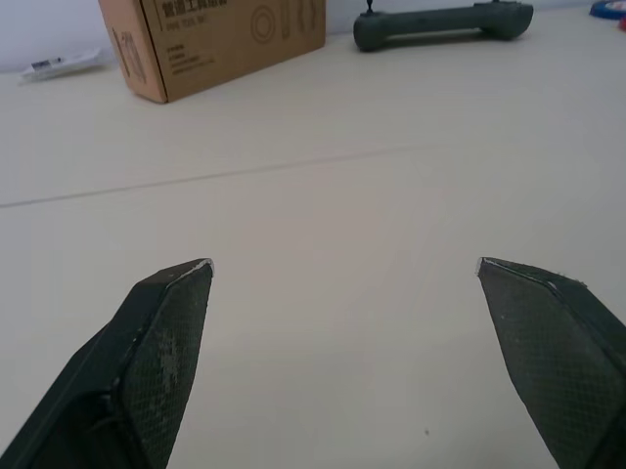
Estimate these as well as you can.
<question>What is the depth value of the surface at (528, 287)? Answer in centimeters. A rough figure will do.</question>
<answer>It's 8 centimeters away.</answer>
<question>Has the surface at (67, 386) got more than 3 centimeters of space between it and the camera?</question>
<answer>yes</answer>
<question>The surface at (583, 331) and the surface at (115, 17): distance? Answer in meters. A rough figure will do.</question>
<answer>About 0.43 meters.</answer>
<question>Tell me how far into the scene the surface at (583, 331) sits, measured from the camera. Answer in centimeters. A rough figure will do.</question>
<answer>Looks like 6 centimeters.</answer>
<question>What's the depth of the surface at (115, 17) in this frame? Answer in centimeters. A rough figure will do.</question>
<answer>The camera is 36 centimeters from the surface at (115, 17).</answer>
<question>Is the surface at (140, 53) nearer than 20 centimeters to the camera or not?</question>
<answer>no</answer>
